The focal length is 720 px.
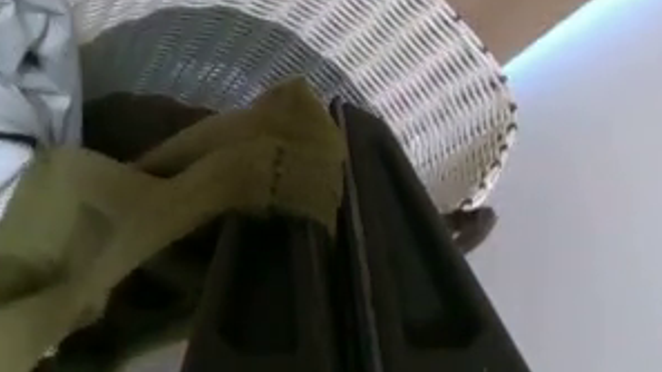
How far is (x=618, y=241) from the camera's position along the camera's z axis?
31.85 inches

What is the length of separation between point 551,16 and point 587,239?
11.53 inches

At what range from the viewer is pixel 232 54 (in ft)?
2.424

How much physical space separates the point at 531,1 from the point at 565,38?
6.4 centimetres

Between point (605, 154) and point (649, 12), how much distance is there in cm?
16.6

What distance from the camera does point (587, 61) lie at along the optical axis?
890 millimetres

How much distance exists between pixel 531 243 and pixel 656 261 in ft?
0.486

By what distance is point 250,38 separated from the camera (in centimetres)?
72.9

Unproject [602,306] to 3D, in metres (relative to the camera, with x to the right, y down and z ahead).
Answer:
(0.288, 0.127, 0.807)

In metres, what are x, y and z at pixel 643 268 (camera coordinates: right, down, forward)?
(0.321, 0.084, 0.784)

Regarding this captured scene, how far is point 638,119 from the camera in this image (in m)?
0.825

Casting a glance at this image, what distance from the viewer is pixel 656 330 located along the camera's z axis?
0.762m

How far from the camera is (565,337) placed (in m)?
0.830

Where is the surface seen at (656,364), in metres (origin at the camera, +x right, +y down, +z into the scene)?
(0.320, 0.176, 0.756)

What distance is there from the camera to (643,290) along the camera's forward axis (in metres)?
0.779

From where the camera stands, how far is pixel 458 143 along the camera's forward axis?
728 millimetres
